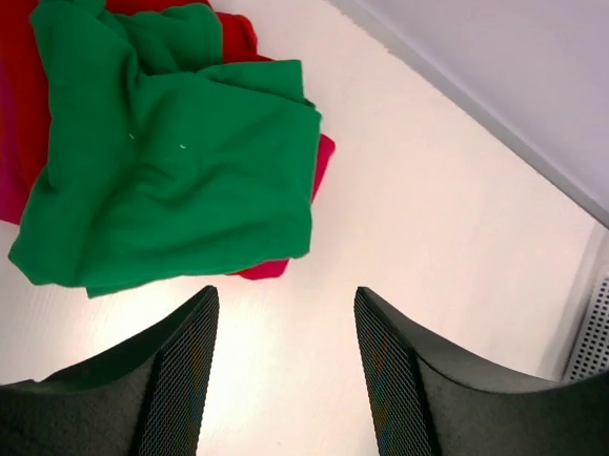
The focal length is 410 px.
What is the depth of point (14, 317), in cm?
35.0
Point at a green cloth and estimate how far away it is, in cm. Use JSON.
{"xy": [178, 172], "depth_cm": 28.2}
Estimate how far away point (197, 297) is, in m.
0.126
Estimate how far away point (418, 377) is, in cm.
8.0
